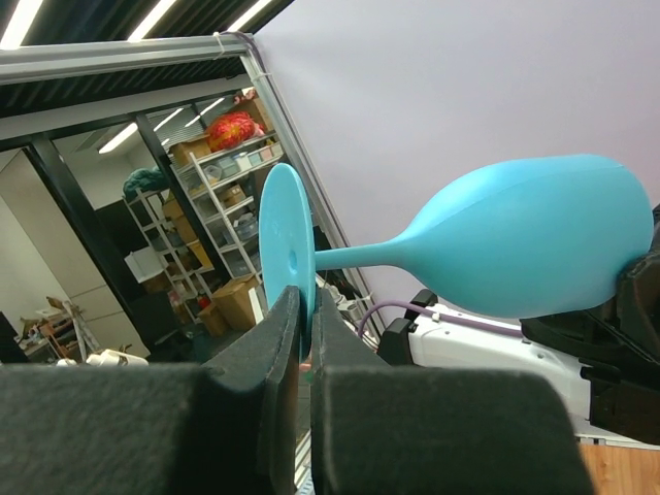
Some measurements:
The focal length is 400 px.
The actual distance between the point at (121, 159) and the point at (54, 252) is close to 1.24 m.
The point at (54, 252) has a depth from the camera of 3.88 m.
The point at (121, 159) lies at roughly 4.47 m from the camera.
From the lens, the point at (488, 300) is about 0.17 m away.
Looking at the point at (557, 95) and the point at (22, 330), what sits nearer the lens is the point at (557, 95).
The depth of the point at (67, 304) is 4.03 m.
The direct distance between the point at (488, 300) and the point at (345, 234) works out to 0.72 m.
